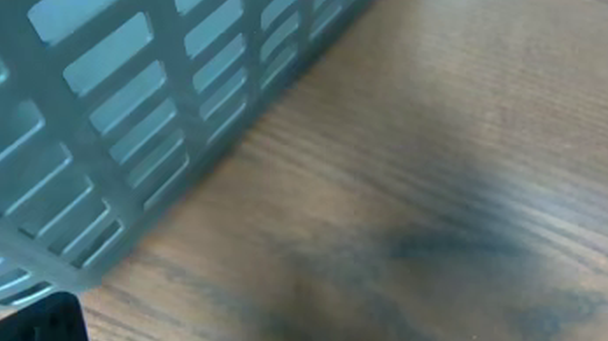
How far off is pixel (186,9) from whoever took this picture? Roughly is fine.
170 mm
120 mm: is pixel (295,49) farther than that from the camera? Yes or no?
yes
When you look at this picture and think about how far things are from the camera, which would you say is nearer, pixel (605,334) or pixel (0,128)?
pixel (0,128)
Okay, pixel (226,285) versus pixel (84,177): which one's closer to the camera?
pixel (84,177)
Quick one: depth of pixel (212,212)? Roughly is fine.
275 mm
